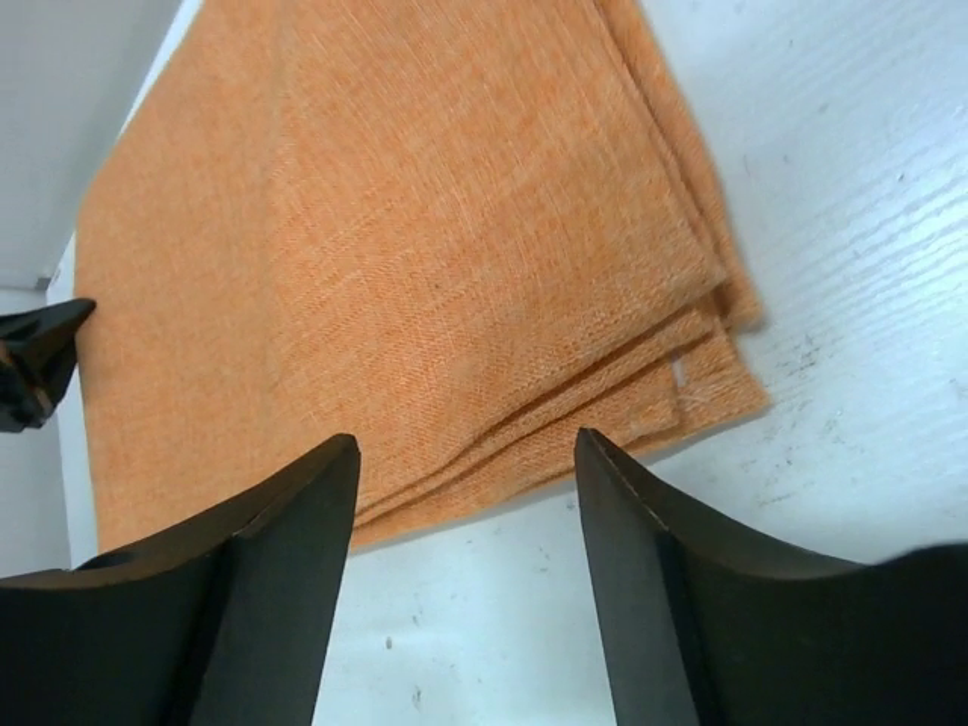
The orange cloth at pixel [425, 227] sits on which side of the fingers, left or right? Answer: Left!
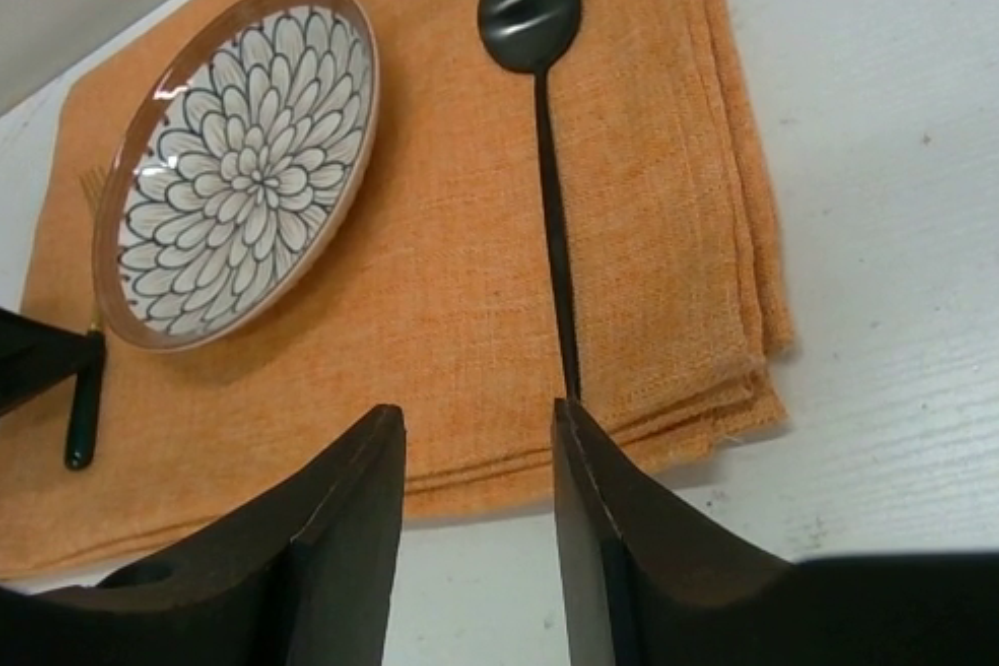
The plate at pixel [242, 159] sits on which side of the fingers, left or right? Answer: Left!
